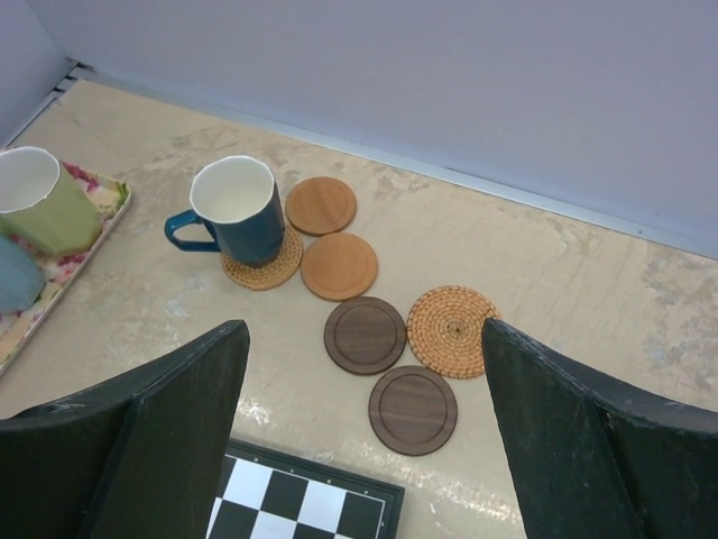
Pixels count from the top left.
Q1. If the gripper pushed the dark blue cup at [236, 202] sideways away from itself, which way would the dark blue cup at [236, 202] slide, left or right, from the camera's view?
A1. left

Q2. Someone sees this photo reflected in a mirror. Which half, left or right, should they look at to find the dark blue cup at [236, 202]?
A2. right

